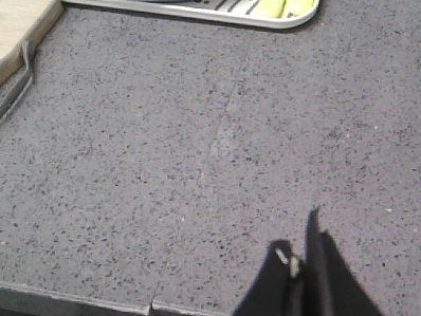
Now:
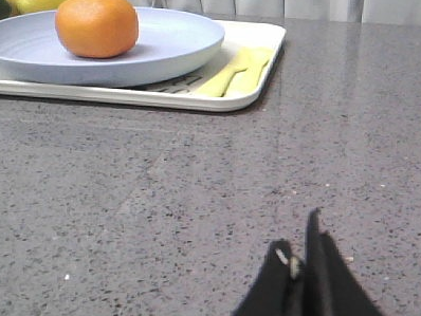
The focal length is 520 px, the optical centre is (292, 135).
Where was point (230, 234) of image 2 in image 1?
[296, 181]
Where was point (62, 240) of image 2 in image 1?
[173, 183]
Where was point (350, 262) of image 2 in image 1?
[389, 212]
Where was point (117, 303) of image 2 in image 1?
[221, 245]
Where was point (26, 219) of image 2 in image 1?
[142, 161]
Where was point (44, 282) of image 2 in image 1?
[168, 224]
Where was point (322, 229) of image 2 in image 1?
[369, 178]
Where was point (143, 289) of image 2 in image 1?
[237, 232]
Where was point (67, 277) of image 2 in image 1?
[182, 220]
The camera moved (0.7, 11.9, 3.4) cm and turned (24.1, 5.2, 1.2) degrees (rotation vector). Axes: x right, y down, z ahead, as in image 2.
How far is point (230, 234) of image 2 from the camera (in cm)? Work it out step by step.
In image 1: (296, 181)
Lens distortion: small
With the camera's turn undone = (296, 181) rotated by (-24.1, -5.2, -1.2) degrees = (249, 426)
Shift in y = 426 - 234 = 192 px
Pixels from centre = 426 - 135 = 291 px
Depth = (focal length * move down - pixels from centre * move ahead) / shift = (520 * 11.9 - 291 * 3.4) / 192 = (6188 - 989.4) / 192 = 5198.6 / 192 = 27.1 cm
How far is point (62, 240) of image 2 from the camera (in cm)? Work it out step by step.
In image 1: (173, 183)
Lens distortion: small
With the camera's turn undone = (173, 183) rotated by (-24.1, -5.2, -1.2) degrees = (104, 437)
Shift in y = 437 - 240 = 197 px
Pixels from centre = 437 - 135 = 302 px
Depth = (focal length * move down - pixels from centre * move ahead) / shift = (520 * 11.9 - 302 * 3.4) / 197 = (6188 - 1026.8) / 197 = 5161.2 / 197 = 26.2 cm
